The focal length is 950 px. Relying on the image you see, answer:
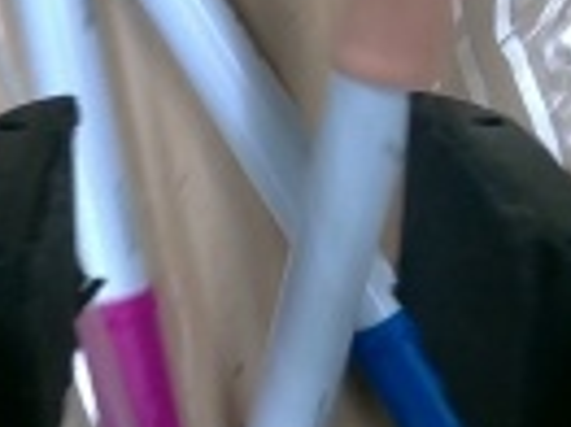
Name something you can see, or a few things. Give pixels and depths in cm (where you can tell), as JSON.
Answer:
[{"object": "magenta-capped marker", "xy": [80, 80]}, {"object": "blue-capped marker", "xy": [263, 132], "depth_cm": 18.6}, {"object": "peach-capped marker", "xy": [372, 154], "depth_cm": 18.8}]

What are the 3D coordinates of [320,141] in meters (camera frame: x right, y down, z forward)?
(0.006, -0.015, 0.190)

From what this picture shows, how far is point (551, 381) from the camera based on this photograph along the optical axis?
0.075 meters

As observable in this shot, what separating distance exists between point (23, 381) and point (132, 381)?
119 millimetres

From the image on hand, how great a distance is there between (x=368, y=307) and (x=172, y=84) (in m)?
0.059

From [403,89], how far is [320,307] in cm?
4.6

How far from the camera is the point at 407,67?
0.193m

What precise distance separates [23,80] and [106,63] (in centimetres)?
1.8

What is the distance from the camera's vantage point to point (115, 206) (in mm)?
187

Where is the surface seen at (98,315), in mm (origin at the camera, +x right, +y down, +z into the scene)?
(-37, 20, 186)

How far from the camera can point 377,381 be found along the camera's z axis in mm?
195

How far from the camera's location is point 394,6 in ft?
0.631

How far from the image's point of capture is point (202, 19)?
18.2cm

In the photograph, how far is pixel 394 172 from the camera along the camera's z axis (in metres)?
0.190

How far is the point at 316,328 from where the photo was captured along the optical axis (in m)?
0.187
